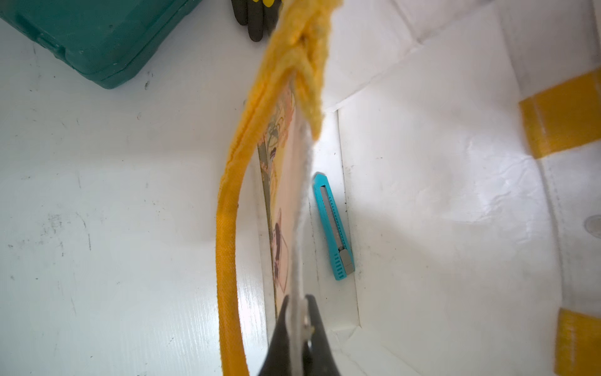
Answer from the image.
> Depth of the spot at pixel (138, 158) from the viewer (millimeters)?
231
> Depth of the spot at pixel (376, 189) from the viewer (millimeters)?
269
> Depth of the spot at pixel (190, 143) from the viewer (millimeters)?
249
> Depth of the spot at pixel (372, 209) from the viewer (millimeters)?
276
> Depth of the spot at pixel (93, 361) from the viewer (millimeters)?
213
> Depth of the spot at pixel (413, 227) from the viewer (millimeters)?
239
